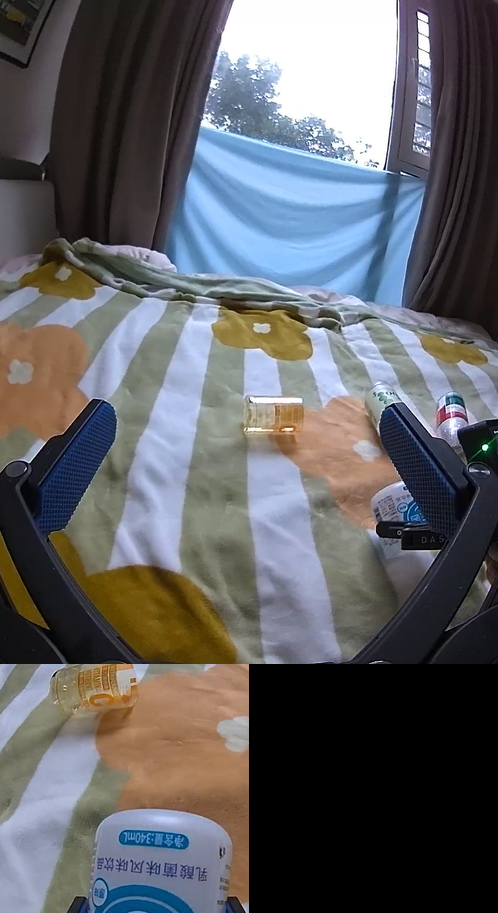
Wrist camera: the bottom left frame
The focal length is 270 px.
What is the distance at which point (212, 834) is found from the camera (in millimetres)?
83

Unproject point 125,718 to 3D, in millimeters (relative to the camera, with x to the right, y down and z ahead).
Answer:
(0, -69, 257)

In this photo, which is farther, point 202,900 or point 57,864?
point 57,864

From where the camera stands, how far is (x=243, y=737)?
0.206 m

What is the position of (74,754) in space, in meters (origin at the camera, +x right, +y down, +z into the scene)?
(-0.046, -0.032, 0.244)

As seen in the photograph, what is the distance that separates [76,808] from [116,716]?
108mm

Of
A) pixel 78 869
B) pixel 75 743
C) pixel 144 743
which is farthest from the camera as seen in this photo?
pixel 75 743

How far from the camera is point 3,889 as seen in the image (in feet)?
0.597

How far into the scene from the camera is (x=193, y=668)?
11.27 inches

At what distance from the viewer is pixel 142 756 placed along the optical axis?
8.69 inches

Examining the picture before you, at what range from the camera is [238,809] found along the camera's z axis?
0.554 feet

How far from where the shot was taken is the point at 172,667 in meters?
0.296

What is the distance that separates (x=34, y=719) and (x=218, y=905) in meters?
0.293

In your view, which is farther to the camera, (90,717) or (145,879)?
(90,717)

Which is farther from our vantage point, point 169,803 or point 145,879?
point 169,803

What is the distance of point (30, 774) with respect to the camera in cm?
24.8

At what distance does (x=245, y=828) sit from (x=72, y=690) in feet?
0.675

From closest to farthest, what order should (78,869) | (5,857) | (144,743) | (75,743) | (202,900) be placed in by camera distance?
(202,900), (78,869), (5,857), (144,743), (75,743)

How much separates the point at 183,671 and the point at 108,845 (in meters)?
0.262

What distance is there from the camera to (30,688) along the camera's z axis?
0.363 meters

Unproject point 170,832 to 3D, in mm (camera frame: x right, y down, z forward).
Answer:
(15, 14, 83)

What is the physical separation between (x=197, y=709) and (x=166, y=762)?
2.80 inches

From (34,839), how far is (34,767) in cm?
8.1
